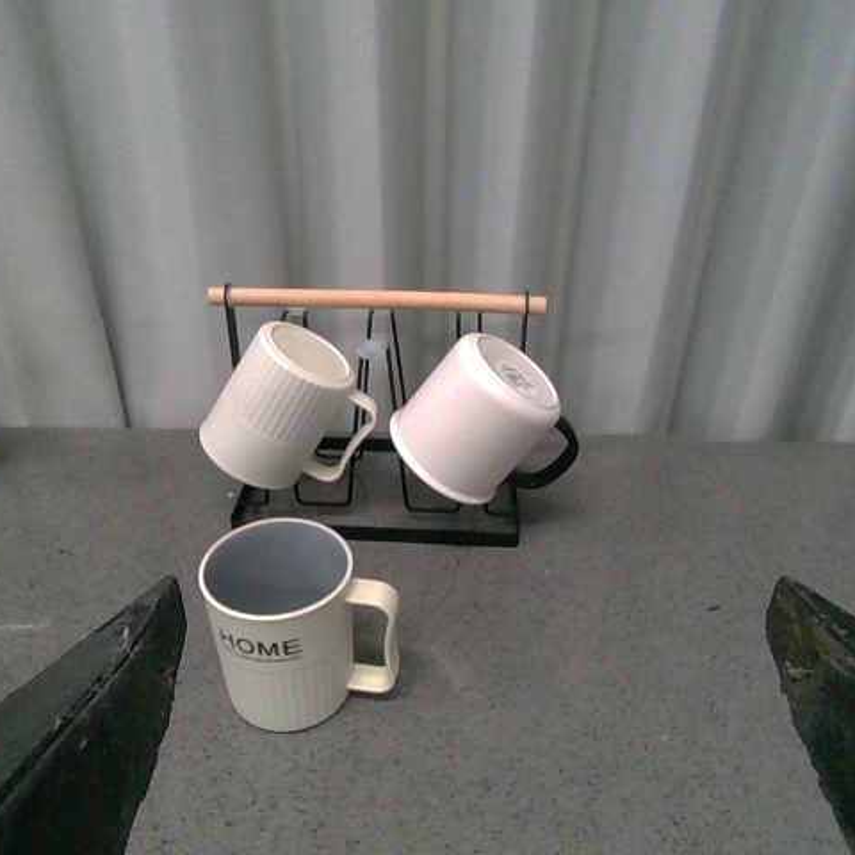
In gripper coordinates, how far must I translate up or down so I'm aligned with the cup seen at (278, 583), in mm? Down: 232mm.
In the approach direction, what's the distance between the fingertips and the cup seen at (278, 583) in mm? 261mm.
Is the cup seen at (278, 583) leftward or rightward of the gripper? Left.
